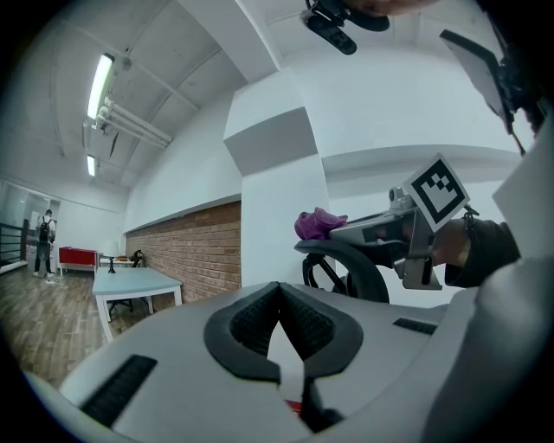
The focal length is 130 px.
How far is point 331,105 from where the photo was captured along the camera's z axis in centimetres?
53.3

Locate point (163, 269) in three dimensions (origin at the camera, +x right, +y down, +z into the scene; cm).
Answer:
(-140.0, 64.4, 128.4)

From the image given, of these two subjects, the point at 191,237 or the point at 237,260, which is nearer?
the point at 237,260

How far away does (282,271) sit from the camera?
1.579 feet

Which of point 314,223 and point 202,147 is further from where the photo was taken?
point 202,147

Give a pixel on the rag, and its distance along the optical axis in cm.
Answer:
(318, 221), 18.2 cm

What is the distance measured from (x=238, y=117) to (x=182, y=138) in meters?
1.517

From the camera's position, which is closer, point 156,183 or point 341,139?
point 341,139

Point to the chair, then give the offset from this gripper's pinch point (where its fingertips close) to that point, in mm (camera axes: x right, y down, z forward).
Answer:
(349, 262), offset (83, 0, 31)

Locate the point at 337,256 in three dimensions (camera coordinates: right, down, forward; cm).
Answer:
(8.2, 4.9, 15.5)

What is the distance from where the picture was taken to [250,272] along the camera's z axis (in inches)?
21.28

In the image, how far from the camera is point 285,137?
1.616ft

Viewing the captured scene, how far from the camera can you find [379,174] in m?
0.538

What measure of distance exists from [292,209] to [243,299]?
456mm

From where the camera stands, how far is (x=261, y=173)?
0.613 metres

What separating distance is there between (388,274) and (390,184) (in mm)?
432

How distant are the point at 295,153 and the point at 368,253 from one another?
0.504 meters

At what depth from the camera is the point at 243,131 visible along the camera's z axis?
0.509 meters

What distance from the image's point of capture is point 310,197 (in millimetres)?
489
